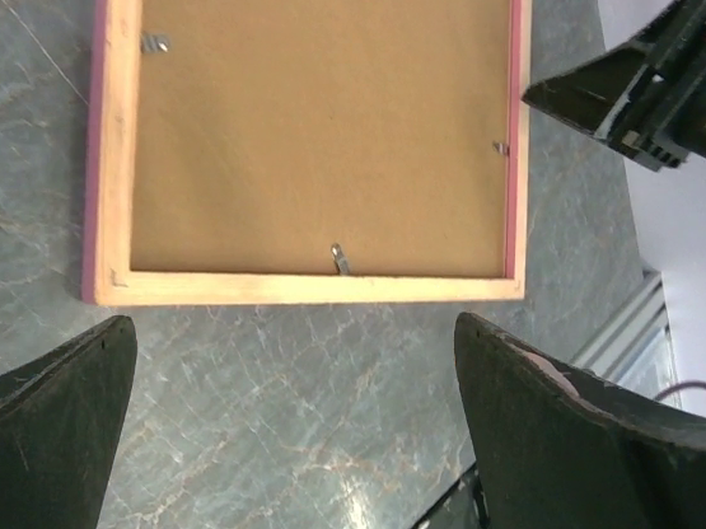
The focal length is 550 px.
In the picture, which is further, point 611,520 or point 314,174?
point 314,174

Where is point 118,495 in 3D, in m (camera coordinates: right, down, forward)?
(-0.111, 0.110, 0.251)

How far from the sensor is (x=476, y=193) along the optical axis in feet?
1.426

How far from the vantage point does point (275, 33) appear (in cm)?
30.4

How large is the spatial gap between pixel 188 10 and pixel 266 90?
5.7cm

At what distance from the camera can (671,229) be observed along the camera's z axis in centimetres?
66.2

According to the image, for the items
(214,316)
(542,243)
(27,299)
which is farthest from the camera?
(542,243)

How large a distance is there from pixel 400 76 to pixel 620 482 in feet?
1.111

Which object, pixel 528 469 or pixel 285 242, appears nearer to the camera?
pixel 528 469

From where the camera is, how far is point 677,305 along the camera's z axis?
0.700m

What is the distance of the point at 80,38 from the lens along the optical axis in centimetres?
23.4

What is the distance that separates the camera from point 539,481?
10.0 cm

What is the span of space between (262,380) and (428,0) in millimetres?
289

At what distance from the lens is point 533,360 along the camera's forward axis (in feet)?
0.360

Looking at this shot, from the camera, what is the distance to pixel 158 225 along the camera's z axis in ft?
0.854

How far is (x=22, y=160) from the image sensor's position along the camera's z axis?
21.9 cm

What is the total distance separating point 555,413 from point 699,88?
0.342 metres

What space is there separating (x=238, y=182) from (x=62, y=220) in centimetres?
9.3

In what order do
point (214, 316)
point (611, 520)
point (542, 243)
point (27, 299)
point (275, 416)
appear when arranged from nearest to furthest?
point (611, 520) < point (27, 299) < point (214, 316) < point (275, 416) < point (542, 243)

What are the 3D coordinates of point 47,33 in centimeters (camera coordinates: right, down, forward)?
(-13.3, -10.0, 22.5)

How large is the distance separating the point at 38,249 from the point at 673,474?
0.773 feet

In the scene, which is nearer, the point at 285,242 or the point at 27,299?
the point at 27,299

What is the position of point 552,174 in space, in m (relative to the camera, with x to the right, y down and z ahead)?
(0.181, -0.082, 0.520)
